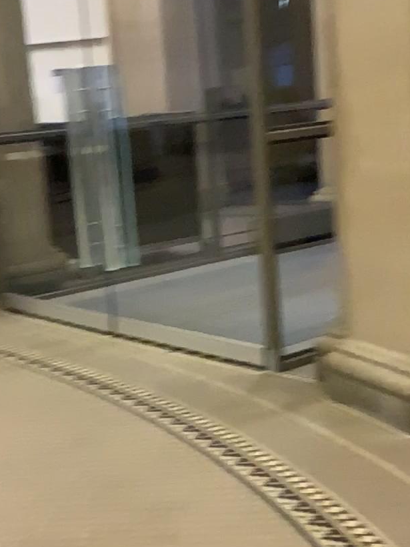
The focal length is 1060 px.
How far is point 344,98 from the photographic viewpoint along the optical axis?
4295 mm

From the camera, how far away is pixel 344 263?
446 cm

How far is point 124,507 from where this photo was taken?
361cm

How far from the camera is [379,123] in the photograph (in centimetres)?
416

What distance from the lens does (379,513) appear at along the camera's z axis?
3421mm

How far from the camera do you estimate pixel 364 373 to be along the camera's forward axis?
4395mm

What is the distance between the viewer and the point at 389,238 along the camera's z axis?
167 inches

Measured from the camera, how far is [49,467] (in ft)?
13.2

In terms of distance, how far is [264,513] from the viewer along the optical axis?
349cm
